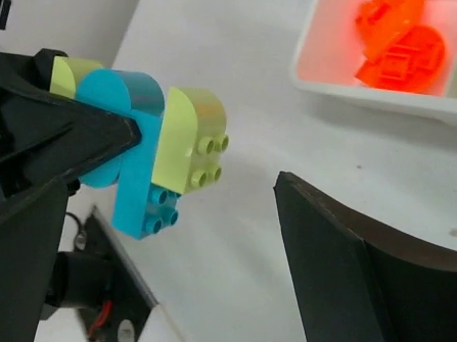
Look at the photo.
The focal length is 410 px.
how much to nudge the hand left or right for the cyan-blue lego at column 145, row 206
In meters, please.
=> 0.014 meters to the left.
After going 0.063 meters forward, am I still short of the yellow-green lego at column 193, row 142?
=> No.
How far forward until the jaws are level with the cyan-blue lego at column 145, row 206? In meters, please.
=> 0.017 meters.
